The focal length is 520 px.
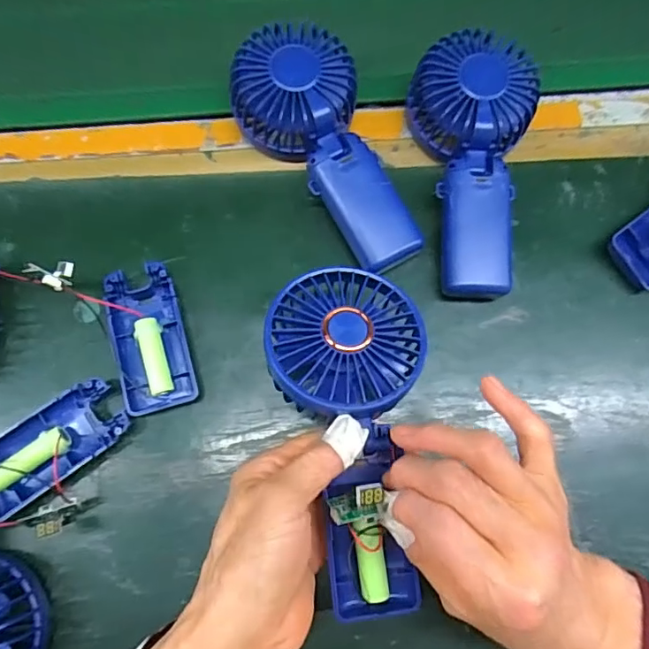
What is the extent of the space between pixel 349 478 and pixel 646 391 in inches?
8.41

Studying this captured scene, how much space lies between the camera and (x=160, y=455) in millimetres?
320

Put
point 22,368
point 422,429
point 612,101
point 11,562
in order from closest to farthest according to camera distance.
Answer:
point 422,429
point 11,562
point 22,368
point 612,101

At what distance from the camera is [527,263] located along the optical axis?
358mm

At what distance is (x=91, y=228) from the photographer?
1.163 feet

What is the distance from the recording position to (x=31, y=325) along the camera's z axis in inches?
13.64

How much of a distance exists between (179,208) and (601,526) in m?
0.345

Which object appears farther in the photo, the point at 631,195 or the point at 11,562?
the point at 631,195

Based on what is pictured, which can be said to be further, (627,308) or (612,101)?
(612,101)

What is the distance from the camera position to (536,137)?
0.382 m

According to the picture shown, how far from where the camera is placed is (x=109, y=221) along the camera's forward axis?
35.8cm

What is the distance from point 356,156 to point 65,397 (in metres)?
0.238

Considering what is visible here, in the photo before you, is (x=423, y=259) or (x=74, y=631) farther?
(x=423, y=259)

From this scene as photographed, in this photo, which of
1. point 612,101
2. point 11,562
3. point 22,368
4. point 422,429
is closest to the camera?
point 422,429

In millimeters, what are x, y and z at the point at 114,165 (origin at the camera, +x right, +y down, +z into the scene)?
(-148, -112, 366)

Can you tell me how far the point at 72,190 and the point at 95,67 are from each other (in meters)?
0.568

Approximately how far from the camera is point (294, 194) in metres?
0.365

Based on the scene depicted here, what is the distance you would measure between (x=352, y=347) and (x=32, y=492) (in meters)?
0.208

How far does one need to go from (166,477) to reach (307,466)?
0.121 m

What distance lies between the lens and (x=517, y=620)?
200 millimetres

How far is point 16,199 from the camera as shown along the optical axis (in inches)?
14.10

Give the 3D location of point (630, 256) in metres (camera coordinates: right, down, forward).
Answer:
(0.209, -0.046, 0.353)

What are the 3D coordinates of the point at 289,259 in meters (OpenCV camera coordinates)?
(-0.024, -0.045, 0.356)
